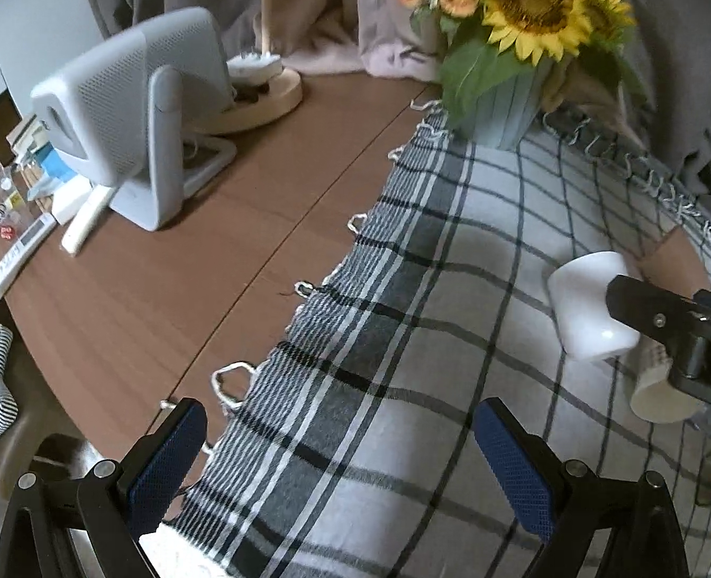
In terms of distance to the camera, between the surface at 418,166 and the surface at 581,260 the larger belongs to the surface at 418,166.
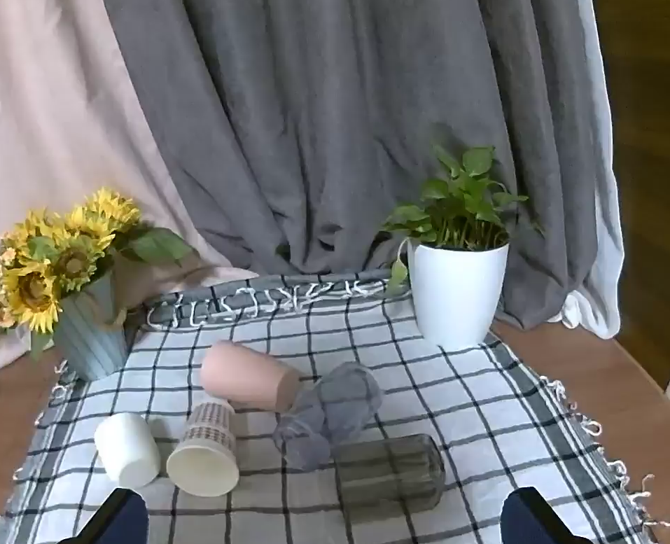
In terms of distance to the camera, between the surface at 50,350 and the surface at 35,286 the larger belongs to the surface at 50,350.
